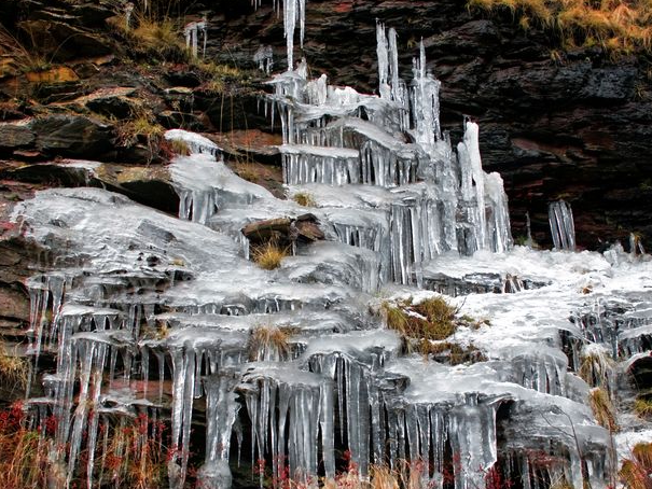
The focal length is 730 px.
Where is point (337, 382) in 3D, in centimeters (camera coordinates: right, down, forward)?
(8, 92, 481)

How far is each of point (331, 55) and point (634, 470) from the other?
18.4ft

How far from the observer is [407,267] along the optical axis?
6.66m

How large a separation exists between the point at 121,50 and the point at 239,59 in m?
1.27

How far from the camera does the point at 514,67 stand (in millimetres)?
8350

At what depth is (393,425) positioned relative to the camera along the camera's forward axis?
15.5 ft

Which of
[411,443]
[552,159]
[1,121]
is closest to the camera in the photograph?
[411,443]

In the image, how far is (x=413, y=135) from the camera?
7922 mm

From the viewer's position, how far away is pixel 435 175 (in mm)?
7488

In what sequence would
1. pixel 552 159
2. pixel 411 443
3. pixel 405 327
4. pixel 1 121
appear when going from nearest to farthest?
pixel 411 443
pixel 405 327
pixel 1 121
pixel 552 159

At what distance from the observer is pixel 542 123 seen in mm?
8165

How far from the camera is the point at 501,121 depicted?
814 centimetres

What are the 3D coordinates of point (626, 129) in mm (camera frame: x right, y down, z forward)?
(3318, -1262, 8033)

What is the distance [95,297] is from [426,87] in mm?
4587

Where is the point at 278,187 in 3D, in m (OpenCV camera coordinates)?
(-0.44, -0.53, 6.91)

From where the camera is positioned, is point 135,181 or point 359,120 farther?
point 359,120

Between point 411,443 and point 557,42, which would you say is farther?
point 557,42

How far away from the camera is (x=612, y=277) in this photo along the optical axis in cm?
672

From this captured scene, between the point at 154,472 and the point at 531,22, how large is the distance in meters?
6.64

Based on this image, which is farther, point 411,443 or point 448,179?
point 448,179

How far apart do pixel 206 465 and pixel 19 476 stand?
3.65ft

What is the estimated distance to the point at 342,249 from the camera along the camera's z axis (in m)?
6.02

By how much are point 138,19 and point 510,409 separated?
20.4 ft
